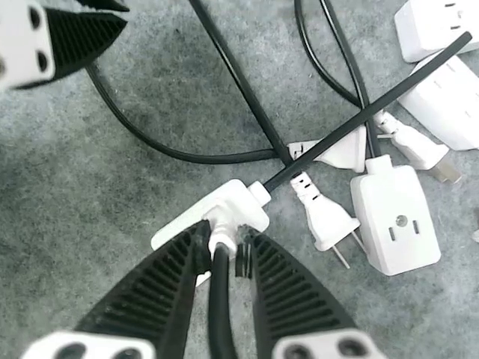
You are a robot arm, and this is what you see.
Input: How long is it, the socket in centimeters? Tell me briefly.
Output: The longest measurement of the socket is around 5.7 centimeters.
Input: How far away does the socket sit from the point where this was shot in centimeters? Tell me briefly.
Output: The camera depth at the socket is 16.5 centimeters.
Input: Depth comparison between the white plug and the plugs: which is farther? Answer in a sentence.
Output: In this photo, of the white plug and the plugs, the more distant one is the plugs.
